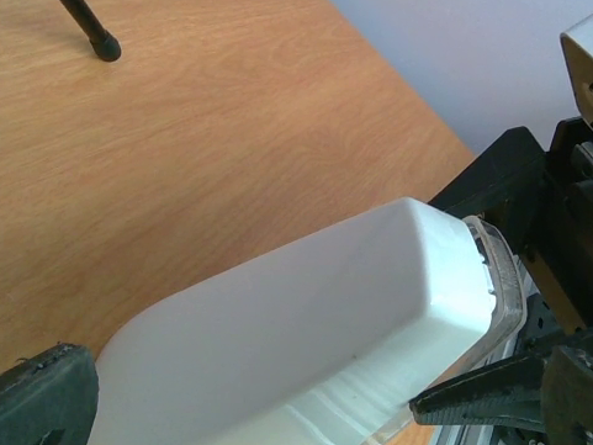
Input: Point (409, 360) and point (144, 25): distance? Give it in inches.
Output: ~15.6 in
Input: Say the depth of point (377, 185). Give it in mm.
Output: Its depth is about 487 mm.
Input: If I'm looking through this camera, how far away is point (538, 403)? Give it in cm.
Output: I'd estimate 14.8 cm.
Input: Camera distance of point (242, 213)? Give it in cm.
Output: It's 36.9 cm away.
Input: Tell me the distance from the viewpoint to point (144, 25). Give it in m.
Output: The camera is 0.424 m from point (144, 25).
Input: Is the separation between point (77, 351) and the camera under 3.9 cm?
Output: no
